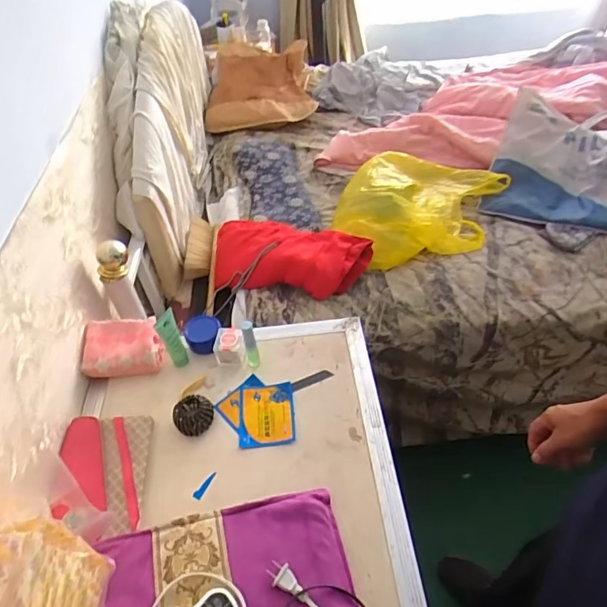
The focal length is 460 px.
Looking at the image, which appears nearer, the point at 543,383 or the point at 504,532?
the point at 543,383

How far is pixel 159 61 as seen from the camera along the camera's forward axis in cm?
118.8

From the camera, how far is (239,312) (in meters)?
1.051

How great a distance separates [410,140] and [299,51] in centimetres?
87.4

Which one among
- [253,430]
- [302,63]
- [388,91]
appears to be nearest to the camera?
[253,430]

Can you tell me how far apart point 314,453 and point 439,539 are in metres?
1.009

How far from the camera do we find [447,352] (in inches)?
44.44

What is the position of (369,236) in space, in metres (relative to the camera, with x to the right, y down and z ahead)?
(0.165, -0.168, 1.148)

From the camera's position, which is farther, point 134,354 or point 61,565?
point 134,354

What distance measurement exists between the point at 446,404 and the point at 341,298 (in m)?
0.512

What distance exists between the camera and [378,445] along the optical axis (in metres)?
0.716

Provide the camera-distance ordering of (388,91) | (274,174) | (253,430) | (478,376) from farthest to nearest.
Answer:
(388,91) → (274,174) → (478,376) → (253,430)

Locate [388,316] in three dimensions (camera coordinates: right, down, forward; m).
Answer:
(0.200, 0.030, 1.082)

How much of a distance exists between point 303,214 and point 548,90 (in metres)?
1.148

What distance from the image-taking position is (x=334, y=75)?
6.220 feet

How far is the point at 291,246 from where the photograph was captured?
1.079 meters

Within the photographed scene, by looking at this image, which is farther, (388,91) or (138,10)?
(388,91)

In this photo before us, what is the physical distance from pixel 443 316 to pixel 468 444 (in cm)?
70.0

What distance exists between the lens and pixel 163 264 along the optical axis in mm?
1158

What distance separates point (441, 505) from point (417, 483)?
0.098m

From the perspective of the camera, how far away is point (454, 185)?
1.365 meters

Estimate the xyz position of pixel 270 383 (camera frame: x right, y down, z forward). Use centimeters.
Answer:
(-5.8, 14.0, 80.3)

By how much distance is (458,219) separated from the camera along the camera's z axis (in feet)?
4.263
